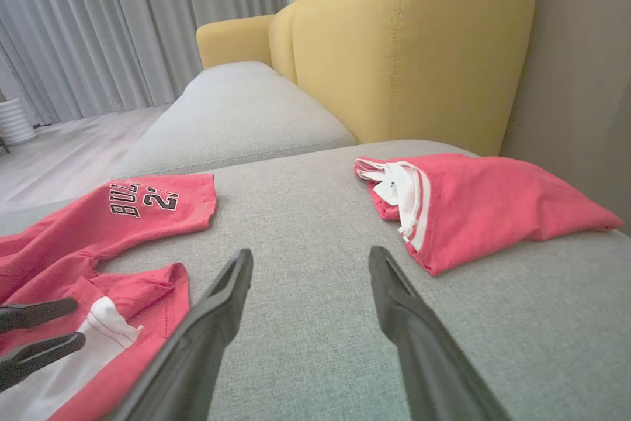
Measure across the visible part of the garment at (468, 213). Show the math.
Real size ≈ 21.5 cm
Edge pixels: (380, 216), (606, 209)
Size in the image = sqrt((606 - 380)^2 + (216 - 209)^2) = 226 px
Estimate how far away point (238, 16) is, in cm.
301.0
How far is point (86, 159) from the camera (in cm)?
184.3
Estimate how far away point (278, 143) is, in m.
0.611
